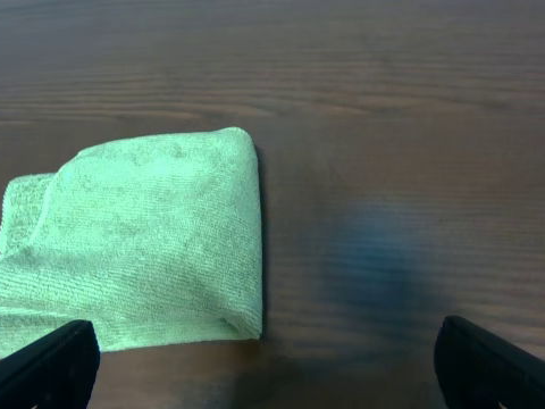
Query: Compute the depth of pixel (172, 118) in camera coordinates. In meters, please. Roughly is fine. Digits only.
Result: 0.30
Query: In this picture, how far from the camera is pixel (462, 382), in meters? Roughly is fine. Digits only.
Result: 0.08
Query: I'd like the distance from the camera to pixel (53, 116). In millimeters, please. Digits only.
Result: 318
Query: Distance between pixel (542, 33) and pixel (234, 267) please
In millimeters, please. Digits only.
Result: 345
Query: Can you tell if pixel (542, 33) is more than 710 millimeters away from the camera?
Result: no
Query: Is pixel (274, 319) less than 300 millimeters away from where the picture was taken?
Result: yes
